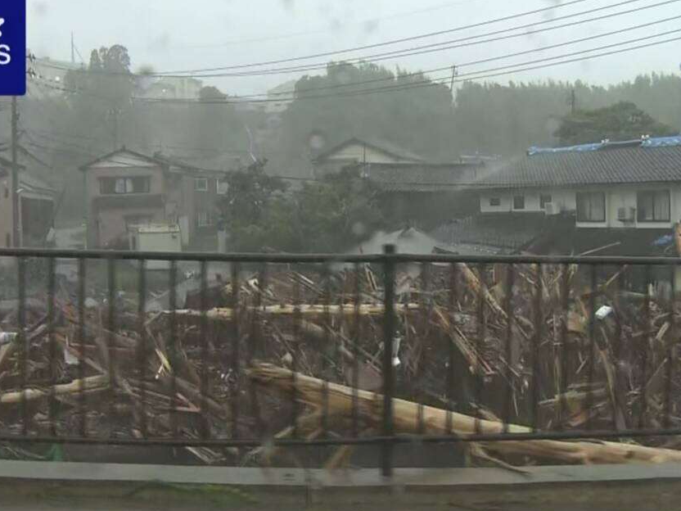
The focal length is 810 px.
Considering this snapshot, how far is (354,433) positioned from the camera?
4.26 metres

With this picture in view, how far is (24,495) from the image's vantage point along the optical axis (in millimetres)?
3951

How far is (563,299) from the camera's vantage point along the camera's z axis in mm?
4367

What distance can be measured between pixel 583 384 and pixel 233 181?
847cm

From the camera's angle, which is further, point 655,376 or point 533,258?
point 655,376

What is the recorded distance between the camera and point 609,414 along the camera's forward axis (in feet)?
15.2

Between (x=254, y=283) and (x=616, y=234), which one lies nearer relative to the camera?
(x=254, y=283)

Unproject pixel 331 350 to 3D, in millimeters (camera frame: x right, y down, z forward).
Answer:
(-47, 544, 4634)

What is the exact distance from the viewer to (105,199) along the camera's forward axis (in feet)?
41.4

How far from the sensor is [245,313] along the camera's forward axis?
4.54 m

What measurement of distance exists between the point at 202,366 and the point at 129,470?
0.62 metres

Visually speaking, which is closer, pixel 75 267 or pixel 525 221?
pixel 75 267

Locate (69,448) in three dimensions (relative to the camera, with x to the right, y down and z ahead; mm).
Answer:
(-1519, 1086, 4681)

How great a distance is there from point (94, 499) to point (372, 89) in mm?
9268

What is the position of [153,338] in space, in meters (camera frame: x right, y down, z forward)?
(-1.15, 0.51, 5.09)

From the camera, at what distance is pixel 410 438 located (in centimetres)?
410

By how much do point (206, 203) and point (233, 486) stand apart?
8.82 m

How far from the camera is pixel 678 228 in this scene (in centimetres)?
1168

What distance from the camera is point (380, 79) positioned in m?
12.5

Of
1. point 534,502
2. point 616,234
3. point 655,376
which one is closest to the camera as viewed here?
point 534,502

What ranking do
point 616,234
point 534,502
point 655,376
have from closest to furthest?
point 534,502
point 655,376
point 616,234

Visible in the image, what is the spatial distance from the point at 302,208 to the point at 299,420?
25.4ft

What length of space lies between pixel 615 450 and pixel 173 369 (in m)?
2.48
